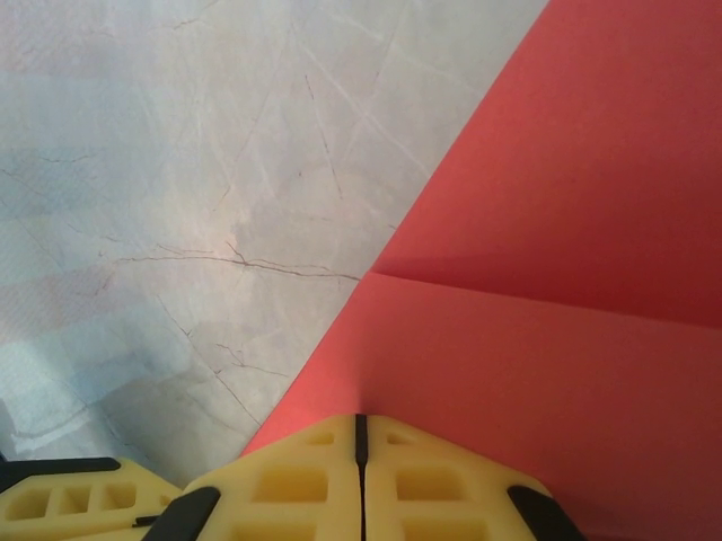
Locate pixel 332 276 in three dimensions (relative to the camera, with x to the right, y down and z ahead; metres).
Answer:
(-0.005, 0.001, 0.089)

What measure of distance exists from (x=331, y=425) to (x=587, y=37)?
73mm

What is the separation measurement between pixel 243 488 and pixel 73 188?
0.435 feet

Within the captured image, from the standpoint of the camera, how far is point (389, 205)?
0.08m

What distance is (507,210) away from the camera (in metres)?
0.06

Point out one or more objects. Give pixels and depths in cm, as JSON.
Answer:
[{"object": "paper", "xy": [564, 339], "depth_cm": 6.4}]

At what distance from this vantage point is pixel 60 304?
18.6 cm

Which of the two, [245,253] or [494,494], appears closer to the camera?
[494,494]

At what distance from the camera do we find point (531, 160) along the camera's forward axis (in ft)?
0.20

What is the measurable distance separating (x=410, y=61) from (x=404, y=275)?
0.04 metres

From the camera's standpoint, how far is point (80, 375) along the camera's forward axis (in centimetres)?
19.4

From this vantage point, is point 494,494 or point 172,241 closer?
point 494,494

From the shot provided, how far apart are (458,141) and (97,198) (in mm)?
124

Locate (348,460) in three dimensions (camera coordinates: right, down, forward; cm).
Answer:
(-0.1, 3.0, 7.0)

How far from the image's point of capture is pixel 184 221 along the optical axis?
0.12 metres

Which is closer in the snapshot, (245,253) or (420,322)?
(420,322)

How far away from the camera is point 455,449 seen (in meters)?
0.07

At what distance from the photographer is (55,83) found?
0.14 meters
